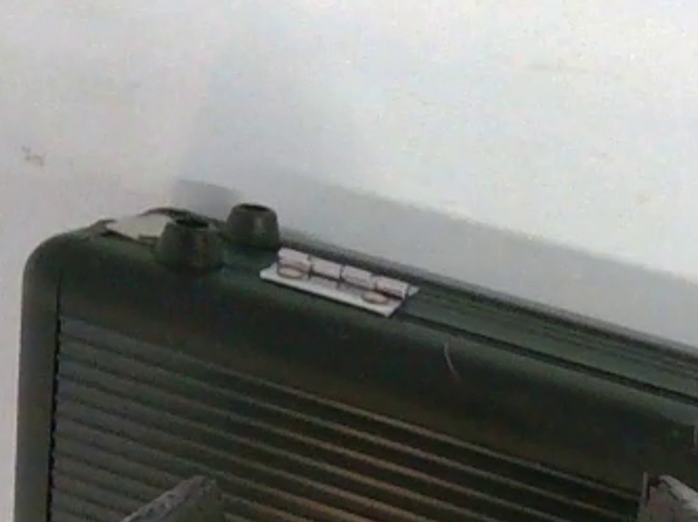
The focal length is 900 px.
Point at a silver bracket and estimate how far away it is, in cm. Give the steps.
Location: (311, 273)
Edge pixels: (274, 263), (403, 301)
Apparent span = √((403 - 274)² + (301 - 263)²) = 134 px
Physical span ≈ 3.2 cm
Distance from the camera = focal length × physical span / apparent span = 900 × 3.2 / 134 = 21.5 cm
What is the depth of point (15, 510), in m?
0.222
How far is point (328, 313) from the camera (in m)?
0.192
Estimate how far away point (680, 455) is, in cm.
17.4
